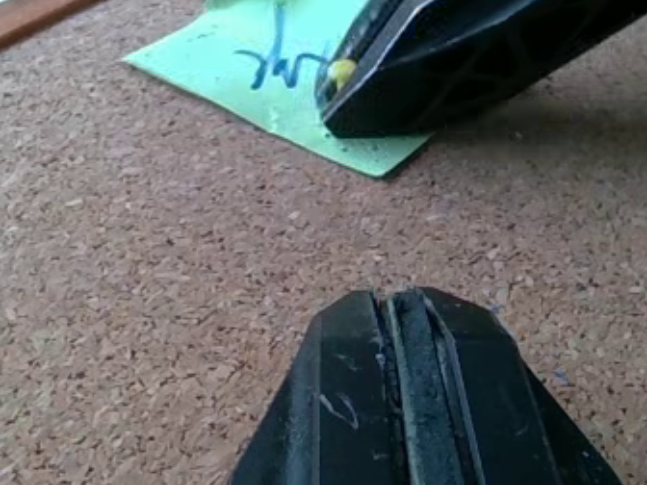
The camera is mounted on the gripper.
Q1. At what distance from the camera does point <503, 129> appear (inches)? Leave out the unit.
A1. 6.3

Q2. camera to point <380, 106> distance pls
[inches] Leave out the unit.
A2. 6.0

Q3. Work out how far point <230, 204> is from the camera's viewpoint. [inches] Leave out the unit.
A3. 5.7

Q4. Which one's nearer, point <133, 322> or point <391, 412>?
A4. point <391, 412>

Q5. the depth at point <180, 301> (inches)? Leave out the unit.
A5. 5.0

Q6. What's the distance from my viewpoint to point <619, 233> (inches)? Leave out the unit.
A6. 5.3

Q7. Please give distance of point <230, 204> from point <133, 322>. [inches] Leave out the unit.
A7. 1.3

